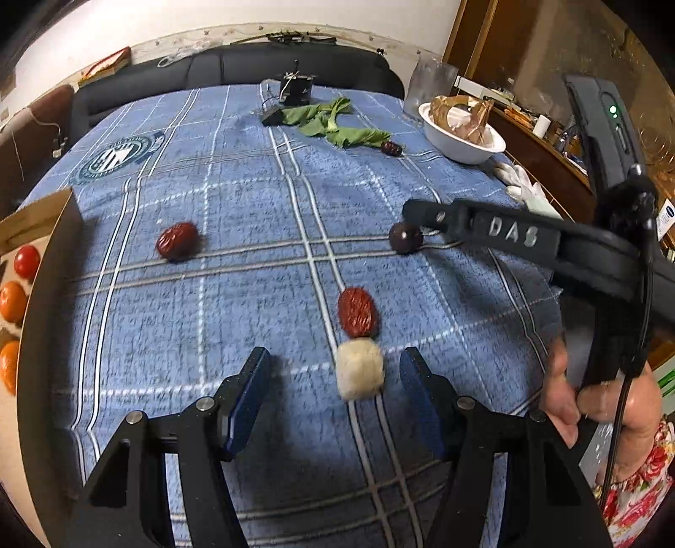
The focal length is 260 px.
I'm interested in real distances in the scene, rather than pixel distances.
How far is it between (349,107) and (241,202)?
343 millimetres

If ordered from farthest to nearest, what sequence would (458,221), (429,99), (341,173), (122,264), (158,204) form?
(429,99) > (341,173) > (158,204) > (122,264) > (458,221)

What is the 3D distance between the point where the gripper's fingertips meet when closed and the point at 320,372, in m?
0.013

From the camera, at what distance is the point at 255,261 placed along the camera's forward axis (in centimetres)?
16.1

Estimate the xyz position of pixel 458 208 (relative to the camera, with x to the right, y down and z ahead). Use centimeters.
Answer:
(5.2, -3.2, 9.8)

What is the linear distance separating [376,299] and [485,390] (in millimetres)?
92

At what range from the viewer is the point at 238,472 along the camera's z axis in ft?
0.289

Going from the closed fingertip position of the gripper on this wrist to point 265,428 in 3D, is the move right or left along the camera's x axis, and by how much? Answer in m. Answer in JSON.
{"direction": "left", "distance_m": 0.033}

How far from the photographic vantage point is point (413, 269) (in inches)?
7.13

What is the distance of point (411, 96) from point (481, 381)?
51.6cm

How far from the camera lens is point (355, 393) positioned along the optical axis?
107 mm

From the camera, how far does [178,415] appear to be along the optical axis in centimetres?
6.7

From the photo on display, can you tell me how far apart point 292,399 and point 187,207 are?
0.546 ft

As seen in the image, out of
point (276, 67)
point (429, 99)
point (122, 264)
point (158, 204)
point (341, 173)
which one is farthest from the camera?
point (276, 67)

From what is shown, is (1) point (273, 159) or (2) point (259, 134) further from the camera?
(2) point (259, 134)

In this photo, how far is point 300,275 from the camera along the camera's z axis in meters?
0.161

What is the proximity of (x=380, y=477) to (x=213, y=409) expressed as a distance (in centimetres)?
8.4

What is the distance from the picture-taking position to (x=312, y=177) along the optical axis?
226mm

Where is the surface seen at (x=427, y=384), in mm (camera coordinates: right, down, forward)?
(34, 37, 86)

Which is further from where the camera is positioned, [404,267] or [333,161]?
[333,161]

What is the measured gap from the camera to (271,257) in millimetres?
165

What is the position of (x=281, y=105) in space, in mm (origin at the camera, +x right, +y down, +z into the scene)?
(-95, -311, 367)

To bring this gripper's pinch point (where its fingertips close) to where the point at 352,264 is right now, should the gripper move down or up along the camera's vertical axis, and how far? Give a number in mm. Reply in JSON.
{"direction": "up", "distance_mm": 48}

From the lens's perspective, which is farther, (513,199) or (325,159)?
(513,199)

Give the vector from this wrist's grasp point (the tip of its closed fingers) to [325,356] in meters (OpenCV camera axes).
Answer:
(-0.006, 0.003, 0.002)

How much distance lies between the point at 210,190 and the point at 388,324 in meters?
0.173

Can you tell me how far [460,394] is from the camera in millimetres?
129
